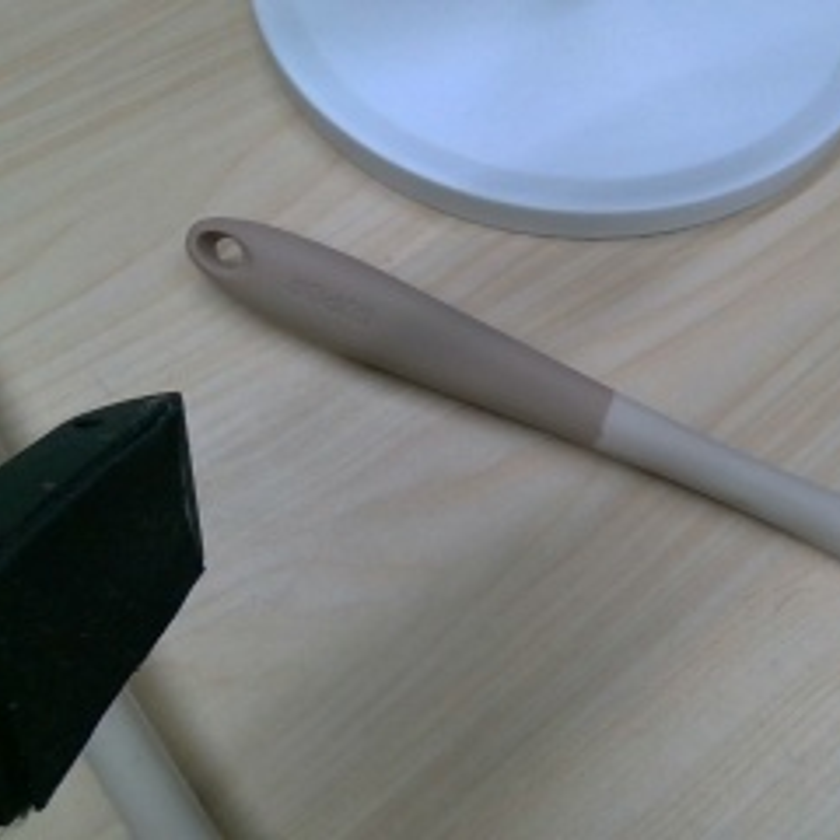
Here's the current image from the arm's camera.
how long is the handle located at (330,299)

About 5 inches.

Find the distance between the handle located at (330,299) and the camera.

About 7 inches.

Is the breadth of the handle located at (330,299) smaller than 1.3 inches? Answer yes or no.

Yes.

